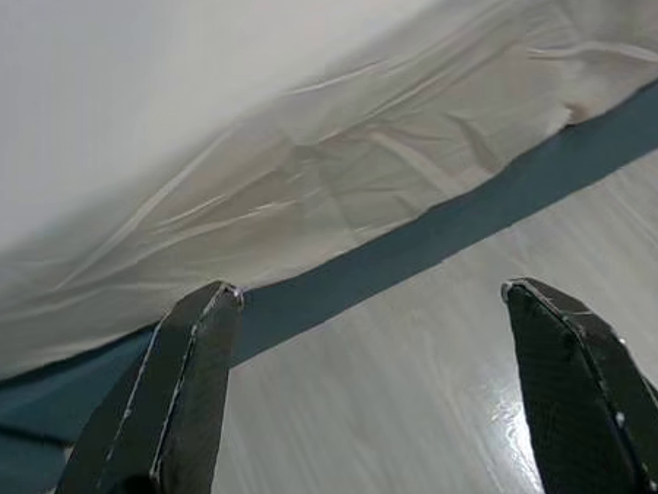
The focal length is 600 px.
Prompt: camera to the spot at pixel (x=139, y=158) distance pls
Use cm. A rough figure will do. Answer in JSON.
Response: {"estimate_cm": 47}

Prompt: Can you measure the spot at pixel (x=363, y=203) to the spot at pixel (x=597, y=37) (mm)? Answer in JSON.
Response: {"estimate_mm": 259}

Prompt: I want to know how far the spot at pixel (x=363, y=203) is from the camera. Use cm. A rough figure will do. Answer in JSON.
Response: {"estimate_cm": 58}

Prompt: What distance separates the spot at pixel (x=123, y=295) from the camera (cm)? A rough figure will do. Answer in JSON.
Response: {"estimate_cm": 55}

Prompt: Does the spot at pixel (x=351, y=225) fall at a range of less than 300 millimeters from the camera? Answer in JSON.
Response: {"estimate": false}

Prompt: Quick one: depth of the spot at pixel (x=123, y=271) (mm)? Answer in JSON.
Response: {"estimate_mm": 518}

